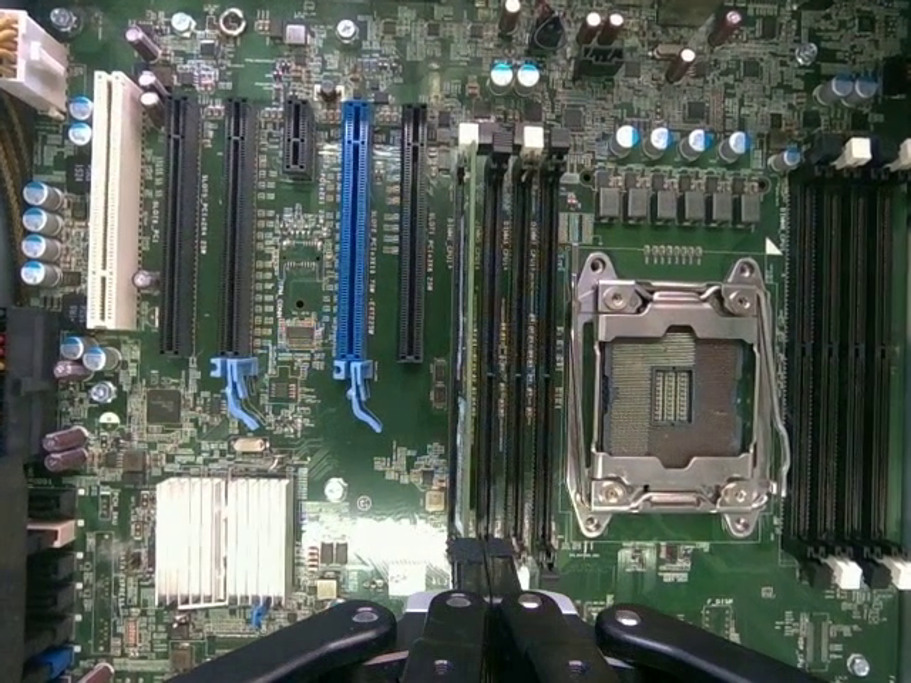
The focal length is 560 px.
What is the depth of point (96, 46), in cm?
20.0
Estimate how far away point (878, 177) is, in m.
0.199
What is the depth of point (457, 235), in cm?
20.4
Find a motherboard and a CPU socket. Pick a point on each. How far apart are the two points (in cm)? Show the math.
Motherboard: at (390, 281), depth ~ 20.3 cm
CPU socket: at (672, 397), depth ~ 20.5 cm
Difference across the image ~ 11.1 cm
Depth difference = 20.5 - 20.3 = 0.2 cm
Distance = sqrt(difference across the image**2 + depth difference**2) = sqrt(11.1**2 + 0.2**2) = 11.1 cm
